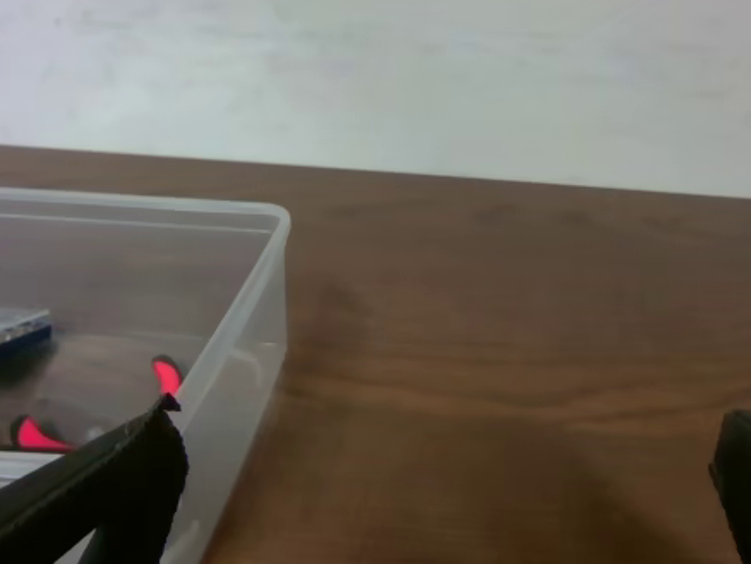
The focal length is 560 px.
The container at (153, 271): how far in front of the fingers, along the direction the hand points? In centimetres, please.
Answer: 22.8 cm.
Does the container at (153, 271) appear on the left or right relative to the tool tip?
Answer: Left.
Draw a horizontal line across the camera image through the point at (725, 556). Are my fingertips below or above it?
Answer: Above.
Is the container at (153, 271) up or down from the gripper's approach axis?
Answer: Down.
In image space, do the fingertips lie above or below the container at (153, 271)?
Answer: Below.
